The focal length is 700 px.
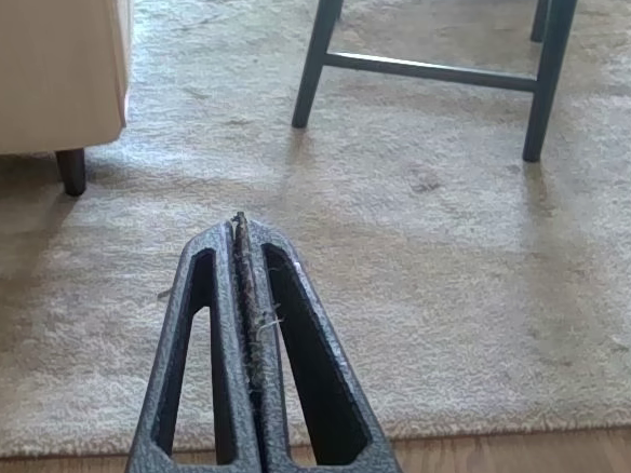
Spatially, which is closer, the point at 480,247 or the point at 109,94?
the point at 109,94

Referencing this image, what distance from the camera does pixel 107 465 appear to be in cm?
76.8

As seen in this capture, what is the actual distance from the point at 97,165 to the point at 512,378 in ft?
2.283

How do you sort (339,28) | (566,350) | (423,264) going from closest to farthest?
(566,350) → (423,264) → (339,28)

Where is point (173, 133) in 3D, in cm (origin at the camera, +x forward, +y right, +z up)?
(118.7, -24.8, 17.7)

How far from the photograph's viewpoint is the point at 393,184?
1.138 m

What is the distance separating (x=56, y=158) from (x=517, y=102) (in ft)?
2.620

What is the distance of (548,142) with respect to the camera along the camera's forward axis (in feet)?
4.075

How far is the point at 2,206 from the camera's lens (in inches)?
40.47

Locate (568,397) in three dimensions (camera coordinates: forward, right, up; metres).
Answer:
(0.900, 0.297, -0.197)

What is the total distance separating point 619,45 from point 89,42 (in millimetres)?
1054

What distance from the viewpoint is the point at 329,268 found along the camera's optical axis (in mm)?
1003

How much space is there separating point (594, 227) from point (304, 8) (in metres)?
0.729

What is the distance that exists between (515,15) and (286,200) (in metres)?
0.711

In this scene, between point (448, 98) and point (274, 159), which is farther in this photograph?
point (448, 98)

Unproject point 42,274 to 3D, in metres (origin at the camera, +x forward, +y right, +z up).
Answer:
(0.944, -0.391, -0.055)

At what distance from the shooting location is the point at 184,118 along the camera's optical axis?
3.992ft

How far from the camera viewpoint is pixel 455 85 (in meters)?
1.333

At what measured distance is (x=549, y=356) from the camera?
938 mm

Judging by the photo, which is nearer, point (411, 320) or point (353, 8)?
point (411, 320)

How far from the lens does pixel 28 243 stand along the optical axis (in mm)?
984

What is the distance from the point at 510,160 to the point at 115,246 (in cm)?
64.7

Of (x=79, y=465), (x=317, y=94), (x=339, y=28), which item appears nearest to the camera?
(x=79, y=465)
